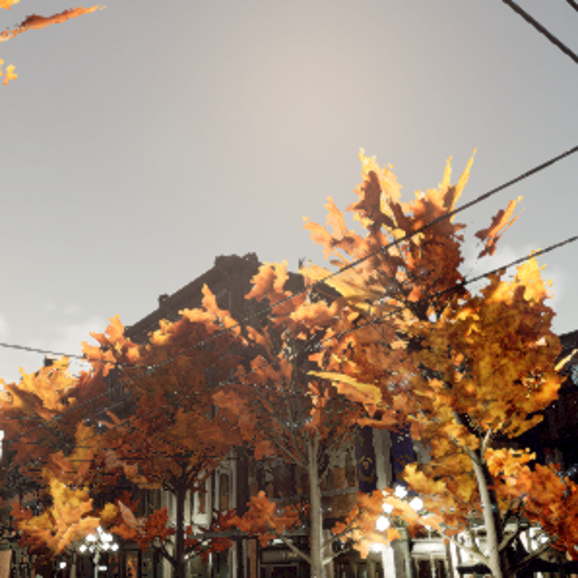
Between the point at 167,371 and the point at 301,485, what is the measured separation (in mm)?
6135

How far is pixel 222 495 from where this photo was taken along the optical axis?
23.8 metres

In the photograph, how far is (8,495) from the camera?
144ft

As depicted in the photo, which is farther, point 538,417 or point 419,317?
point 419,317

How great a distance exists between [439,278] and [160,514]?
36.1 ft

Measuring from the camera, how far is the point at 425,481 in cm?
1255

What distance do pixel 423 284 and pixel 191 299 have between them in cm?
1829

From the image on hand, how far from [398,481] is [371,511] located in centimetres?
224

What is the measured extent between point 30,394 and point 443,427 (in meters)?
18.5

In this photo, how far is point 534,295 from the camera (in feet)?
38.2

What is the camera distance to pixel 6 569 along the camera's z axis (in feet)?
132

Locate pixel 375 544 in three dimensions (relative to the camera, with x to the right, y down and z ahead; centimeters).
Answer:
(233, 705, 1695)

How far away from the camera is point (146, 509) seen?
28.8 m

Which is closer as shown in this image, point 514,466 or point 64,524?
point 514,466

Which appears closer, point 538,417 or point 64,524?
point 538,417

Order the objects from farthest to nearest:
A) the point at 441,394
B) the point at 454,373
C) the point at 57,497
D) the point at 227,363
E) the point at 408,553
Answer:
1. the point at 57,497
2. the point at 227,363
3. the point at 408,553
4. the point at 454,373
5. the point at 441,394

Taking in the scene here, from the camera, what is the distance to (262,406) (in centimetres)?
1565

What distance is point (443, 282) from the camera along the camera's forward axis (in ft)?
39.2

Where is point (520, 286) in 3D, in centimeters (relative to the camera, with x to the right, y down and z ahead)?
(404, -2, 1108)

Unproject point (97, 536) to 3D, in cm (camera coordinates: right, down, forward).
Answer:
(-716, 927, 2255)

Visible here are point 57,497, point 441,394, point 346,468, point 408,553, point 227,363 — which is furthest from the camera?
point 57,497

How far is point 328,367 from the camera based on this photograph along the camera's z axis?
17157mm

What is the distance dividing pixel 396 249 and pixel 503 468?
195 inches
